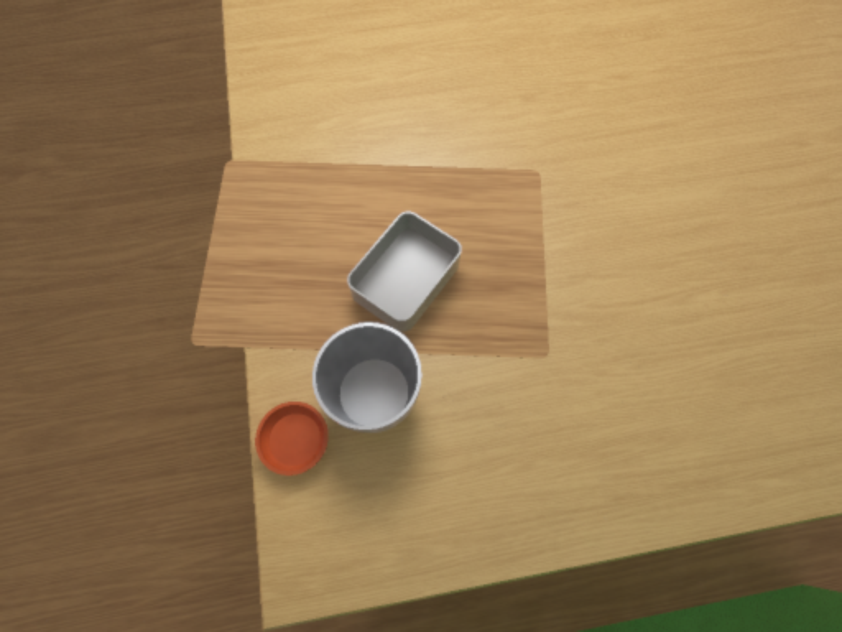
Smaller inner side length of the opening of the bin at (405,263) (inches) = 2.7 inches
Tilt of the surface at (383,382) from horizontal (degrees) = 0°
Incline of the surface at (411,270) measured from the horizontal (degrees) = 0°
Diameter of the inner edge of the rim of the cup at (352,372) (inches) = 3.1 inches
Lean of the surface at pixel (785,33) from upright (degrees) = 90°
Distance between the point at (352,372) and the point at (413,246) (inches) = 5.6 inches
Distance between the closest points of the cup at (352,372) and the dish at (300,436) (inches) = 0.5 inches
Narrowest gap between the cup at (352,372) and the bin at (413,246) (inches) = 0.9 inches
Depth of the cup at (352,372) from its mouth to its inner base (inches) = 2.7 inches
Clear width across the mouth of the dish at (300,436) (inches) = 2.2 inches
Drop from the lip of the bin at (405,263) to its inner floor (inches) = 1.2 inches
